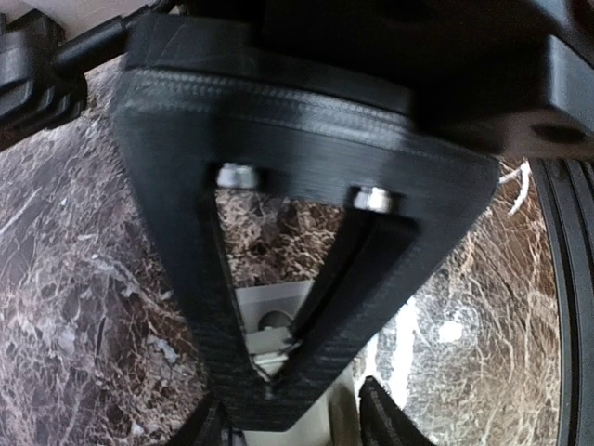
Operator: Taking depth into account, what's the distance between pixel [264, 234] and pixel [260, 275]? (Unit: m) A rough figure will do.
Robot: 0.02 meters
Operator: Can you tell if pixel [340, 342] is closer to the camera than pixel [260, 275]? Return a boolean.
Robot: true
Operator: Give the depth of pixel [471, 327] relative to the camera. (Unit: m) A rough figure will do.
Robot: 0.12 meters
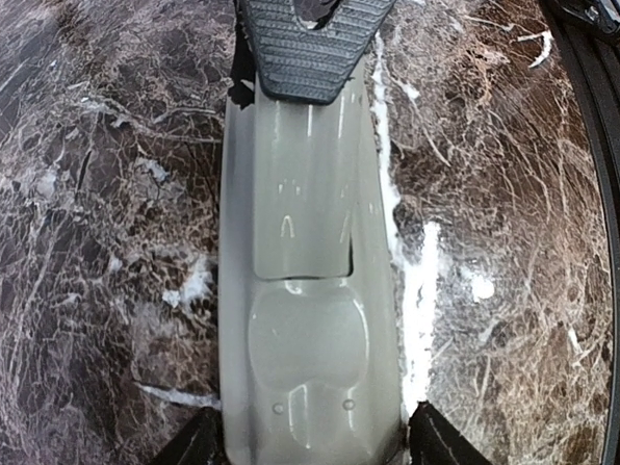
Operator: Taking depth into account, what's the distance between pixel [149, 108] and pixel [183, 381]? (Unit: m) A rough figure will do.
Robot: 0.11 meters
Operator: Can you tell if pixel [149, 108] is closer to the camera than pixel [26, 305]? Return a boolean.
Robot: false
Operator: Give the depth of pixel [476, 326] relative to the camera. (Unit: m) A rough figure will do.
Robot: 0.11 meters
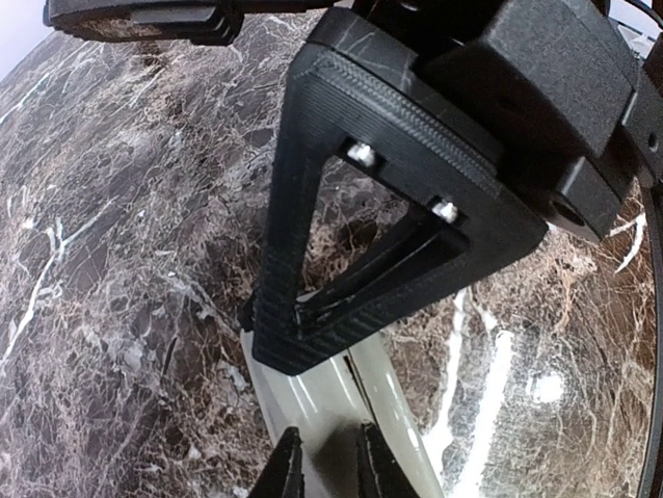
Operator: Taking depth into account, what's the distance between pixel [387, 332] and pixel [80, 66]? (Unit: m) A rough figure will do.
Robot: 0.39 meters
Operator: Can you tell if pixel [627, 347] is closer to the camera than pixel [274, 469]? Return a boolean.
Robot: false
Operator: Give the depth of pixel [80, 66] relative to the camera. (Unit: m) A rough figure will do.
Robot: 0.27 meters
